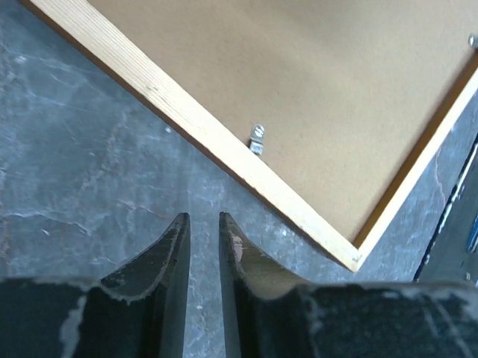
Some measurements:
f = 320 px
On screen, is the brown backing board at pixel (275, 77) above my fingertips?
Yes.
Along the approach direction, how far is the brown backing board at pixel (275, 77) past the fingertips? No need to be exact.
Approx. 8 centimetres.
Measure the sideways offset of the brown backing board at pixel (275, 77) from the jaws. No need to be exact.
4 centimetres to the right, approximately.
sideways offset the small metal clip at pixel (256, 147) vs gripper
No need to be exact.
3 centimetres to the right, more or less.
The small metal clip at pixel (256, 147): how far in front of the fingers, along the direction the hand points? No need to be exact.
I'd say 5 centimetres.
